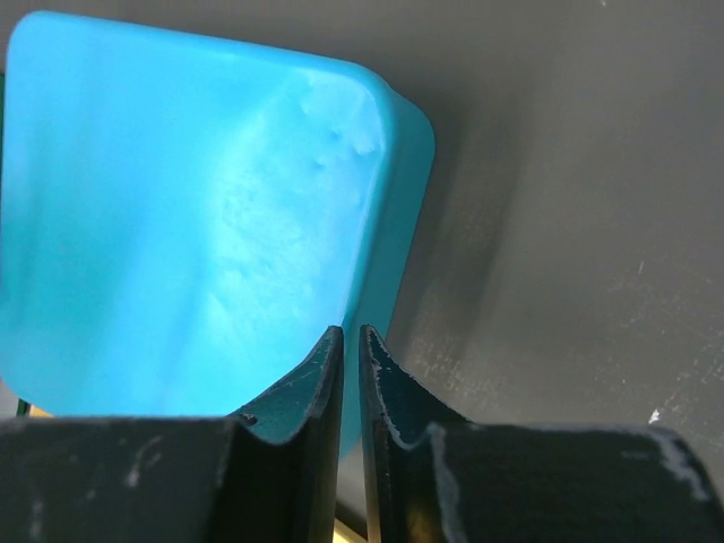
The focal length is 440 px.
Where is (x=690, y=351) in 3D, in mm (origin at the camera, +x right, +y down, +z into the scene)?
(123, 28, 164)

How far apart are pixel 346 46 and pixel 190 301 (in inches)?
5.23

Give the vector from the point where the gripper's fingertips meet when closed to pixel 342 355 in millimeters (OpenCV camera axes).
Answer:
(-2, 3, -20)

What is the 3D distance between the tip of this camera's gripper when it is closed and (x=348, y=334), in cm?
0.5

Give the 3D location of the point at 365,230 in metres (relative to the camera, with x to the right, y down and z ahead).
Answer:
(0.001, -0.015, 0.144)

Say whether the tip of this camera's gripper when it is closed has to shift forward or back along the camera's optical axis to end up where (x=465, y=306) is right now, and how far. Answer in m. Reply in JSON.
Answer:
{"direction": "forward", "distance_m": 0.047}

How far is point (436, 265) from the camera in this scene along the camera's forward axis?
0.653 ft

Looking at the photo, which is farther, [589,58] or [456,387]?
[456,387]

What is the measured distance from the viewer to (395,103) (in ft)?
0.46

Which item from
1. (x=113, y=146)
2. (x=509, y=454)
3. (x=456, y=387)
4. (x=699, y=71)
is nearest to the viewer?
(x=509, y=454)

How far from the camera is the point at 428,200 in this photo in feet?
0.65

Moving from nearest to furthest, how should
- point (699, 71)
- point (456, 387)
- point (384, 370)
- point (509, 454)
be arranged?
point (509, 454)
point (384, 370)
point (699, 71)
point (456, 387)

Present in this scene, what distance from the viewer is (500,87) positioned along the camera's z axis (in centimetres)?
17.8

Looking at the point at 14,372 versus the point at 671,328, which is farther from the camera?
the point at 14,372

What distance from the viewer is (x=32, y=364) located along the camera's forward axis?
0.712ft

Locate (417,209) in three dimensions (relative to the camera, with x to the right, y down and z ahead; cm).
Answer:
(2.4, -2.8, 19.1)

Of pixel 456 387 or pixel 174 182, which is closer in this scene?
pixel 174 182

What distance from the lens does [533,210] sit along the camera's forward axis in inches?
7.07

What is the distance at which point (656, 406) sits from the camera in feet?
0.56

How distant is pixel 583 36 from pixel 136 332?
8.39 inches

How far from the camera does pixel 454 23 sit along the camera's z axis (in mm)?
182

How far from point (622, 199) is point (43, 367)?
10.60 inches

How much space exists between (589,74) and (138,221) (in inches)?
7.24

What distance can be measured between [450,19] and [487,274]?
0.352 ft

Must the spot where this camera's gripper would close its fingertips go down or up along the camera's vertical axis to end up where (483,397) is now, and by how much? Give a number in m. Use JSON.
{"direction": "down", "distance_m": 0.035}

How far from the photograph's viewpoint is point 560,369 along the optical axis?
0.18 metres

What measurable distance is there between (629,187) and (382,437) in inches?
5.92
